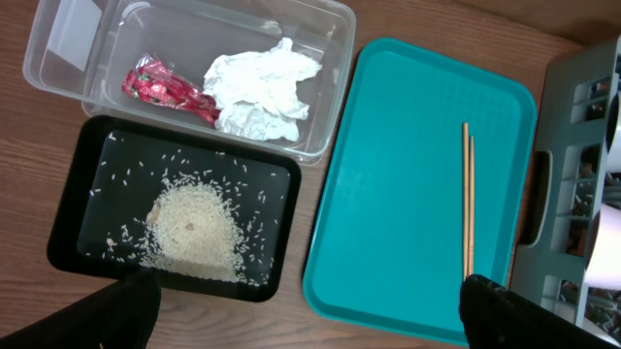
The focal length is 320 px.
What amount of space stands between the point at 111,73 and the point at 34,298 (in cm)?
29.8

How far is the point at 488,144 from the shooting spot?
500 millimetres

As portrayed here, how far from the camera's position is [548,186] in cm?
47.3

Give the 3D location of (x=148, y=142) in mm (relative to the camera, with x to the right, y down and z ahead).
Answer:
(-215, -43, 415)

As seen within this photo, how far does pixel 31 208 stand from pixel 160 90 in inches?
8.59

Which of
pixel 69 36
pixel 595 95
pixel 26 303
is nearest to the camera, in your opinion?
pixel 69 36

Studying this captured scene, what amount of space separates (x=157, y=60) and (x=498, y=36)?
0.527 metres

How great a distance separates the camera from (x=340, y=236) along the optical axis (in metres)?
0.451

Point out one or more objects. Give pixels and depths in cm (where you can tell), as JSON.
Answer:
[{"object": "black tray", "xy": [78, 213], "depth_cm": 39.0}, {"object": "napkin", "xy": [260, 92], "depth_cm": 40.8}, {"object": "chopsticks", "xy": [469, 194], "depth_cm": 48.7}, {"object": "rack", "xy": [572, 126], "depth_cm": 46.1}, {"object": "clear tub", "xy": [78, 48]}, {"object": "teal tray", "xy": [408, 194], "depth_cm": 47.2}]

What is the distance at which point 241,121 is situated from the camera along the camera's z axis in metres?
0.402

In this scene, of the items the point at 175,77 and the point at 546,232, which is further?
the point at 546,232

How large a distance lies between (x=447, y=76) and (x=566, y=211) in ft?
0.852

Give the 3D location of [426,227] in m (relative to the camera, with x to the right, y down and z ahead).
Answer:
(0.173, 0.078, 0.473)

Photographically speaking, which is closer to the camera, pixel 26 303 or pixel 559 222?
pixel 26 303

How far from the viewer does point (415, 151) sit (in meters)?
0.479

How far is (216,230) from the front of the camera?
42.3 cm

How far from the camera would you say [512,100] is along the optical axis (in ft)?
1.680

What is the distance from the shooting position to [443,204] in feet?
1.575
